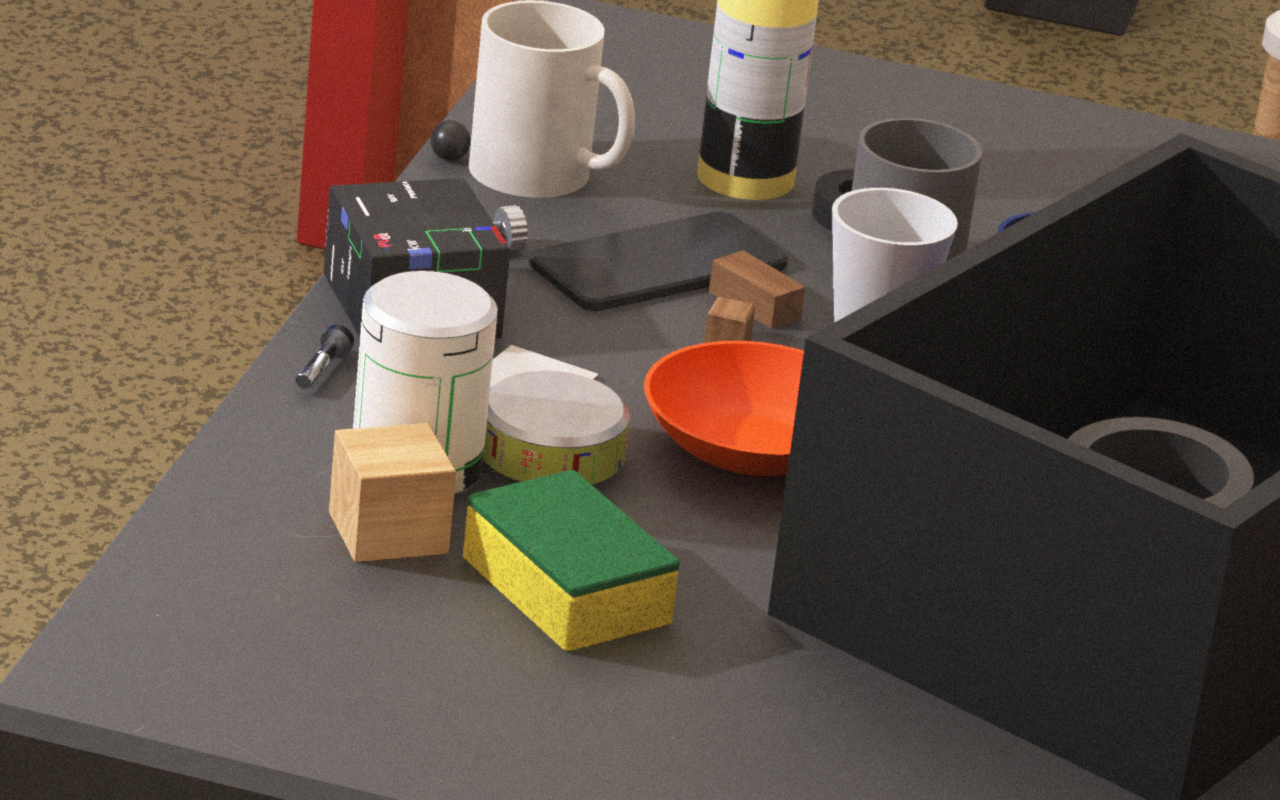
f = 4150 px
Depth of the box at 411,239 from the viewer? Somewhere near 8.1 ft.
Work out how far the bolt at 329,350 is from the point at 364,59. Straight line: 4.7 ft.
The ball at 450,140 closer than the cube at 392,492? nope
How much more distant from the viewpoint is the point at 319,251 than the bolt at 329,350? Something like 4.9 ft.
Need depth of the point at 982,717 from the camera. Looks like 7.1 ft.
